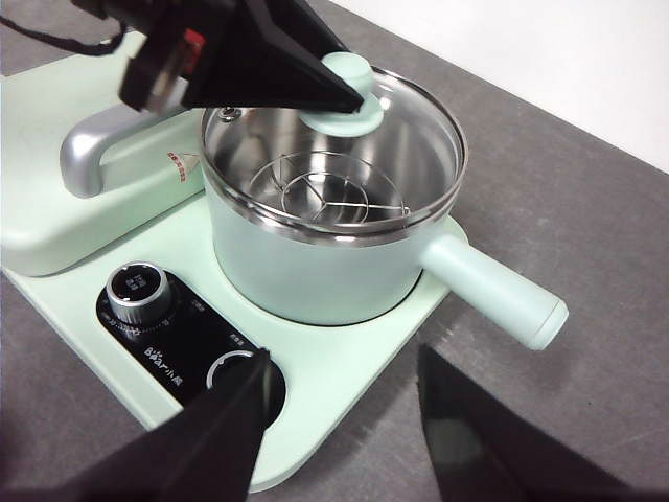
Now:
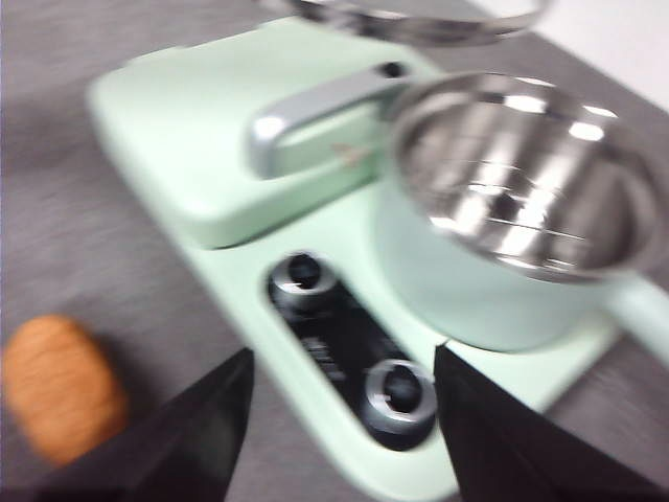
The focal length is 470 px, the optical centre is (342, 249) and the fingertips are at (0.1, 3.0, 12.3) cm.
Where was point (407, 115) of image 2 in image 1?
[213, 123]
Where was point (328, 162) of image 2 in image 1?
[159, 172]
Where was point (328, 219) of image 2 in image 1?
[168, 226]
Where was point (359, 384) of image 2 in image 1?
[198, 385]
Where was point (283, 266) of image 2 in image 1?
[116, 281]
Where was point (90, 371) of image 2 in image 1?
out of view
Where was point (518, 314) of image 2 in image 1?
[349, 284]
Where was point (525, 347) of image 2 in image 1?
[377, 314]
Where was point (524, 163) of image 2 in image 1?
[343, 146]
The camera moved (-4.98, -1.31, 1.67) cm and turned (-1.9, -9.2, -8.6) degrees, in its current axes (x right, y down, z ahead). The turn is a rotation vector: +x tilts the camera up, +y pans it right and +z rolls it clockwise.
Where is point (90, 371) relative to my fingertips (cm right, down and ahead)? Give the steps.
Same point in image 1: out of view, so can't triangulate
Depth ≈ 26.0 cm
Right of the camera = (x − centre x) × depth ÷ focal length = (90 − 342) × 26.0 ÷ 470 = -13.9 cm
Down from the camera = (y − centre y) × depth ÷ focal length = (371 − 249) × 26.0 ÷ 470 = 6.7 cm
Offset = (right, down, depth) − fingertips = (-13.9, 6.7, 26.0) − (0.1, 3.0, 12.3) = (-14.0, 3.7, 13.7) cm
Is that point where the fingertips would close? no
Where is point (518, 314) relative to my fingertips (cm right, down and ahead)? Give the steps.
Same point in image 1: (349, 284)
Lens distortion: small
With the camera's turn undone = (349, 284) rotated by (1.9, 9.2, 8.6) degrees = (421, 275)
Shift in x = 421 − 518 = -97 px
Pixels from centre = 421 − 342 = 79 px
Depth = (focal length × move right − pixels from centre × move ahead) ÷ shift = (470 × (-4.98) − 79 × 1.67) ÷ (-97) = (-2340.6 − 131.93) ÷ (-97) = -2472.53 ÷ (-97) = 25.5 cm
Right of the camera = (x − centre x) × depth ÷ focal length = (518 − 342) × 25.5 ÷ 470 = 9.5 cm
Down from the camera = (y − centre y) × depth ÷ focal length = (314 − 249) × 25.5 ÷ 470 = 3.5 cm
Offset = (right, down, depth) − fingertips = (9.5, 3.5, 25.5) − (0.1, 3.0, 12.3) = (9.4, 0.5, 13.2) cm
Is that point where the fingertips would close? no
